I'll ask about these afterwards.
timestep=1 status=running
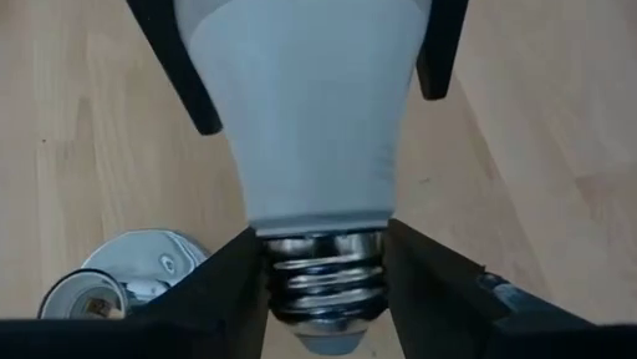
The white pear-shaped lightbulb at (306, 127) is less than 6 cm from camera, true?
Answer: No.
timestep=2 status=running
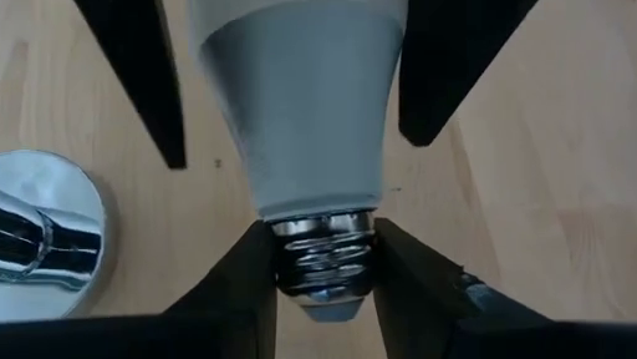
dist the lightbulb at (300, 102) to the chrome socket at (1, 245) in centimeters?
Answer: 15.7 cm or so.
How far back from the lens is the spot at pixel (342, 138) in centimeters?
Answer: Looks like 8.9 cm.
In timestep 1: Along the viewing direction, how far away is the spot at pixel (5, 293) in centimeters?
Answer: Somewhere near 24.6 cm.
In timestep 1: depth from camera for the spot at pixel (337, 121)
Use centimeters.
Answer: 8.5 cm.
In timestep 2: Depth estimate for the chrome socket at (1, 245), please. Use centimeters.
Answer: The camera is 16.2 cm from the chrome socket at (1, 245).
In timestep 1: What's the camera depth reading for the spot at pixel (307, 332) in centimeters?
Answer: I'd say 9.2 cm.
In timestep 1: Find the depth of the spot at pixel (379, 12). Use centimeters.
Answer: Approximately 8.2 cm.
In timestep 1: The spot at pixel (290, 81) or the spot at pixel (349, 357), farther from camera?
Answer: Farther: the spot at pixel (349, 357)
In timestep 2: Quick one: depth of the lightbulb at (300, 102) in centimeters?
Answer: It's about 8.7 cm away.
